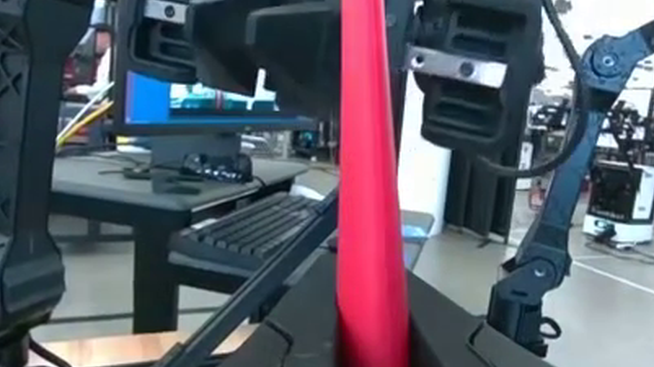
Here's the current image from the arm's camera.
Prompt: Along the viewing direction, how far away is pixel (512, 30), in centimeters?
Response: ~22.4 centimeters

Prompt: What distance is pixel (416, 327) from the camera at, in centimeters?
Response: ~7.6 centimeters

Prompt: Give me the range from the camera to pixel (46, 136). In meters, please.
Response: ~0.427 meters

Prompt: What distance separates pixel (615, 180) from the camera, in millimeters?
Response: ~4660 millimeters

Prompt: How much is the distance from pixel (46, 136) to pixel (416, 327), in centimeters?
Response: ~43.2 centimeters

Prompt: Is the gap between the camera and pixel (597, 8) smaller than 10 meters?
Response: Yes

